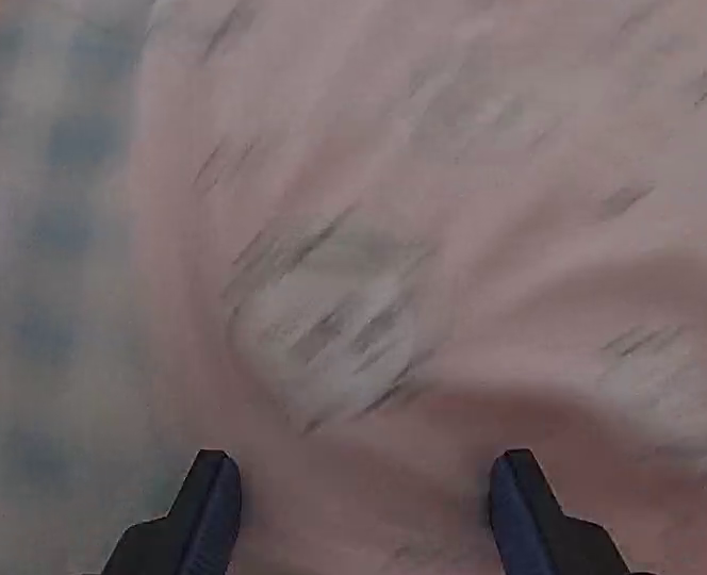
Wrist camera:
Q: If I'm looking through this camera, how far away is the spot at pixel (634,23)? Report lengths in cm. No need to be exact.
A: 20 cm
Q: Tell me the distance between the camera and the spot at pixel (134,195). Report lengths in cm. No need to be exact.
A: 14 cm
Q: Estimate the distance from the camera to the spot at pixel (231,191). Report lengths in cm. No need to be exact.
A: 14 cm
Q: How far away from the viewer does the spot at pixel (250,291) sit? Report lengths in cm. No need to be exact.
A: 13 cm
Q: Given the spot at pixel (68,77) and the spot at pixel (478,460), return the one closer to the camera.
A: the spot at pixel (478,460)
